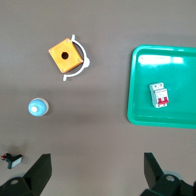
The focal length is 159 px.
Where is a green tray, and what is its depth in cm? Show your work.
Position in the image: (188, 61)
Edge pixels: (179, 127), (184, 47)
Size in the image = sqrt((184 - 179)^2 + (127 - 47)^2) = 80 px
Real size ≈ 26.3 cm
Distance = focal length * real size / size in the image = 159 * 26.3 / 80 = 52.3 cm
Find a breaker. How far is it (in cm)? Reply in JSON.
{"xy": [159, 94], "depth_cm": 47.8}
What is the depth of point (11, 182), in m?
0.10
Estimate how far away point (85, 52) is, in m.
0.51
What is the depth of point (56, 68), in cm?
53.6
